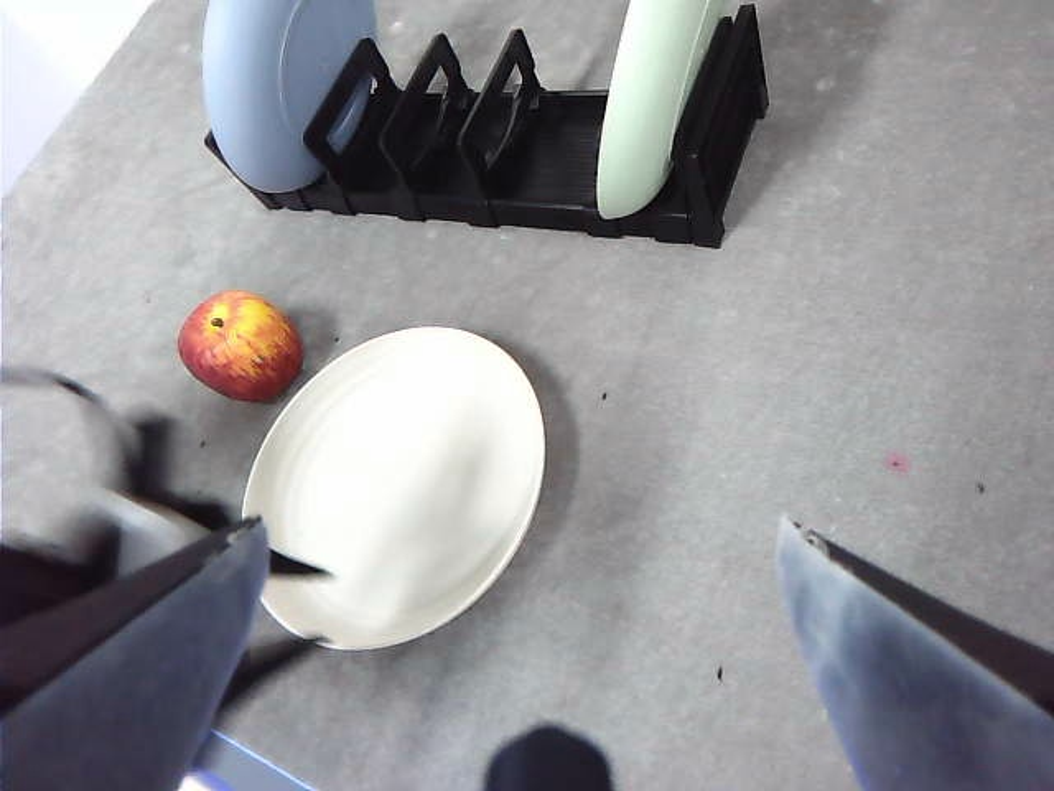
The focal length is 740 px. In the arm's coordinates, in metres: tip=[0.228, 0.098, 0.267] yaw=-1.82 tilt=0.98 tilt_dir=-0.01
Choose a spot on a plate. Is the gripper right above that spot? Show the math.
Plate: at (397, 473)
Spot straight below the gripper: (720, 740)
Gap right in the image: about -0.179 m
Gap up in the image: about 0.158 m
Image right, in the arm's axes = (cos(yaw), sin(yaw)) = (cos(-1.82), sin(-1.82)) = (-0.247, -0.969)
Image up, in the arm's axes = (-sin(yaw), cos(yaw)) = (0.969, -0.247)
Move = gap right * image right + gap up * image up = -0.179 * (-0.247, -0.969) + 0.158 * (0.969, -0.247) = (0.197, 0.134) m
Goal = tip + move = (0.228, 0.098) + (0.197, 0.134) = (0.425, 0.232) m
Length of the move = sqrt(0.197^2 + 0.134^2) = 0.238 m
Lined up (within 0.02 m)? 0.238 >= 0.02, so no
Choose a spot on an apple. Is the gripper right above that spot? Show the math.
Apple: at (239, 345)
Spot straight below the gripper: (720, 740)
Gap right in the image: about -0.272 m
Gap up in the image: about 0.237 m
Image right, in the arm's axes = (cos(yaw), sin(yaw)) = (cos(-1.82), sin(-1.82)) = (-0.247, -0.969)
Image up, in the arm's axes = (-sin(yaw), cos(yaw)) = (0.969, -0.247)
Move = gap right * image right + gap up * image up = -0.272 * (-0.247, -0.969) + 0.237 * (0.969, -0.247) = (0.297, 0.205) m
Goal = tip + move = (0.228, 0.098) + (0.297, 0.205) = (0.525, 0.303) m
Length of the move = sqrt(0.297^2 + 0.205^2) = 0.361 m
Lined up (within 0.02 m)? 0.361 >= 0.02, so no
